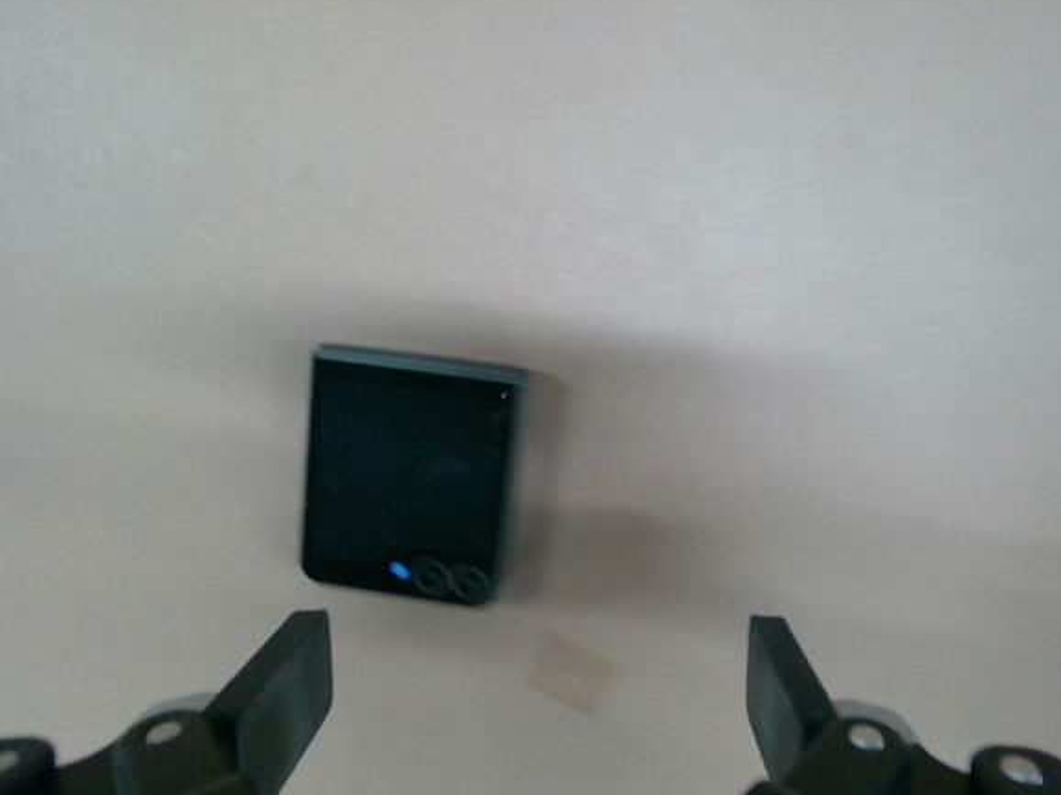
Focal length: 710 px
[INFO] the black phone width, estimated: 2.7 inches
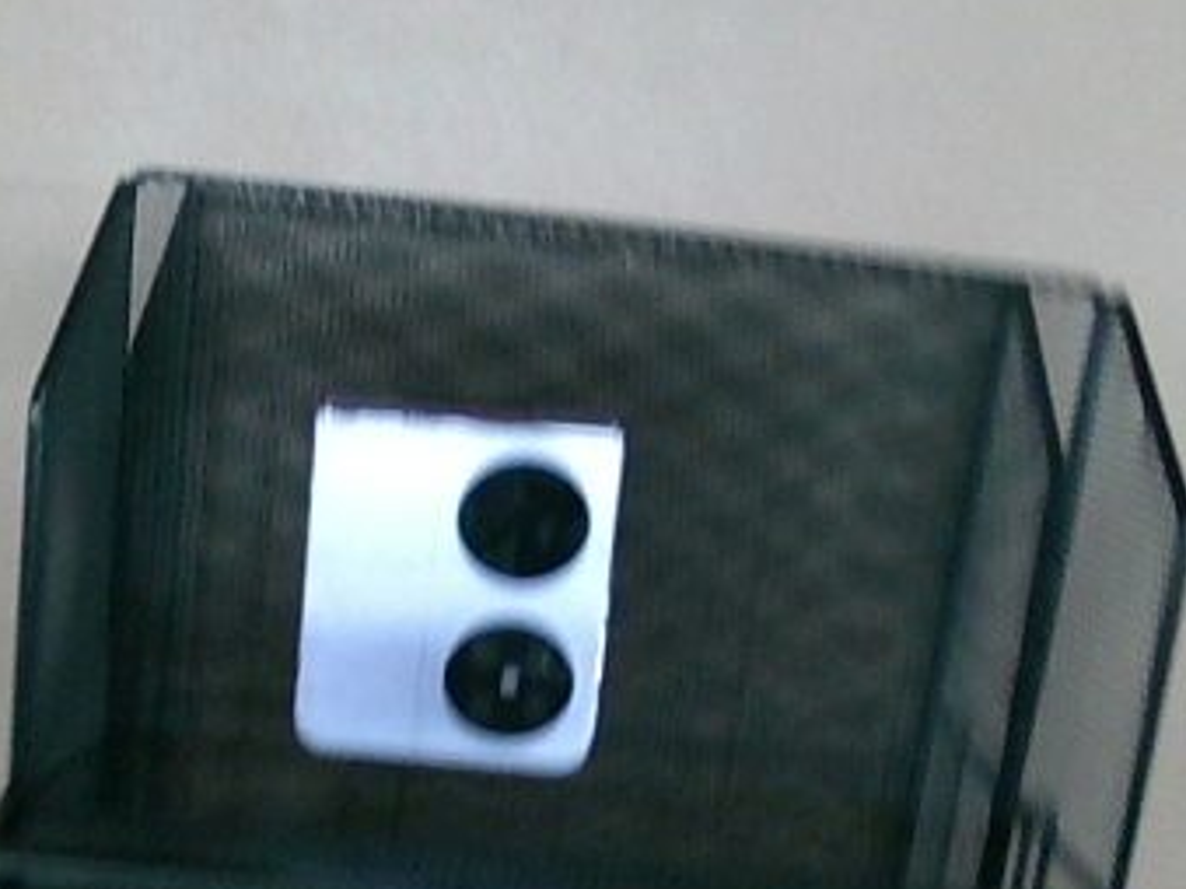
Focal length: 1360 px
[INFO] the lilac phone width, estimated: 2.9 inches
